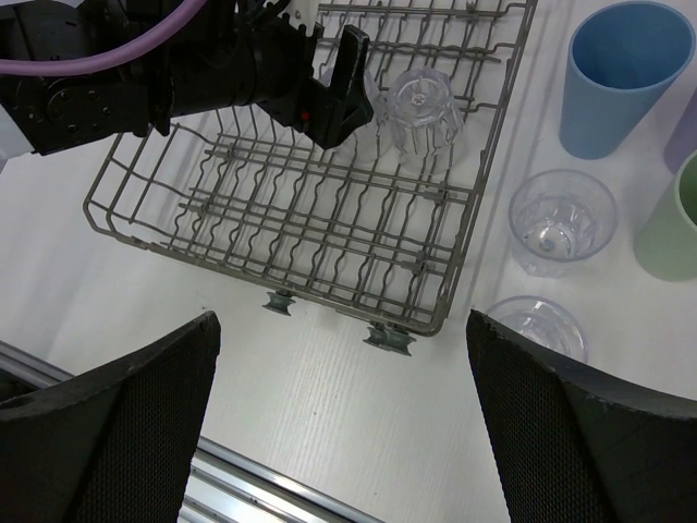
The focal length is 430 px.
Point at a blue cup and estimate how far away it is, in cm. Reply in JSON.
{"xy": [630, 48], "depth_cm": 37.0}
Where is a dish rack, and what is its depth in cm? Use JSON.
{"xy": [233, 195], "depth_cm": 55.4}
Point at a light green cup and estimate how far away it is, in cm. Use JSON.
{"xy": [667, 242], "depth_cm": 33.2}
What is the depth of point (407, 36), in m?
0.552
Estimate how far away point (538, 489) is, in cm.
9.5
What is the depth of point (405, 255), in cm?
46.8
